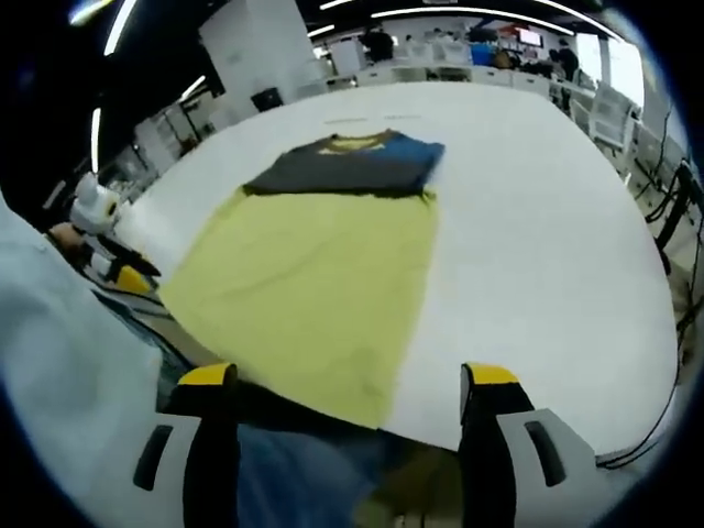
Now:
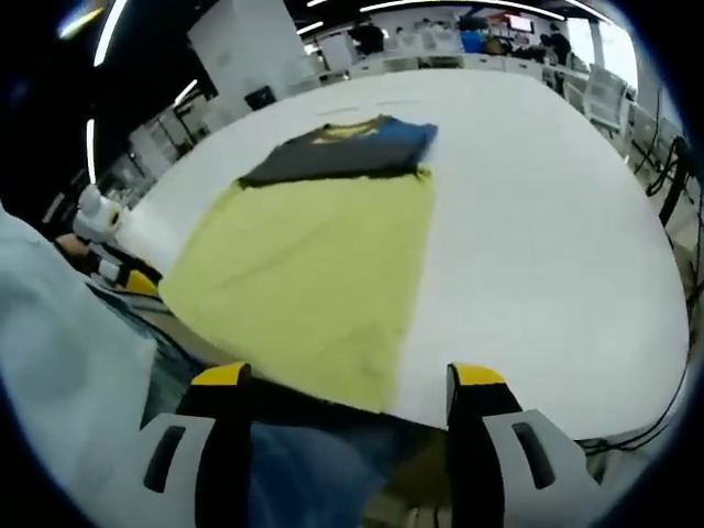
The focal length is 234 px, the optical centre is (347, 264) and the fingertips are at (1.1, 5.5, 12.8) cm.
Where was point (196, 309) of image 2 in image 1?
[199, 317]
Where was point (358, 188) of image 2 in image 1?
[364, 206]
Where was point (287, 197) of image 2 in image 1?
[292, 209]
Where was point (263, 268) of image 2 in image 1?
[268, 282]
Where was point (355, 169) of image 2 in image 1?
[362, 187]
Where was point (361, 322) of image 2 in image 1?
[362, 342]
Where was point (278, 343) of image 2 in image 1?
[283, 359]
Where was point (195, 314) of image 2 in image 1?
[198, 322]
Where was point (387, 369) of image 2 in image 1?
[387, 387]
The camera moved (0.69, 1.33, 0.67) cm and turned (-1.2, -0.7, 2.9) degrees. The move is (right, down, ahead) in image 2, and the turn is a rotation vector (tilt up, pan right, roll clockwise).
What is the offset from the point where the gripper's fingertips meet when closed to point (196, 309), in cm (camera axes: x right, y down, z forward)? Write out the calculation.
Match in image 1: (199, 317)
Lens distortion: too large to triangulate
Depth by eye ≈ 23.1 cm
Right of the camera ≈ -17.9 cm
Down from the camera ≈ 5.4 cm
Offset = (right, down, depth) − fingertips = (-17.9, 5.4, 23.1) − (1.1, 5.5, 12.8) = (-19.0, -0.1, 10.3) cm
Would closing now pinch that exact spot? no
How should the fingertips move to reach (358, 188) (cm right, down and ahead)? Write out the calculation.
Match in image 1: (364, 206)
Lens distortion: too large to triangulate
Depth by eye ≈ 26.5 cm
Right of the camera ≈ 1.2 cm
Down from the camera ≈ -8.9 cm
Offset = (right, down, depth) − fingertips = (1.2, -8.9, 26.5) − (1.1, 5.5, 12.8) = (0.1, -14.4, 13.7) cm
Would closing now pinch that exact spot? no
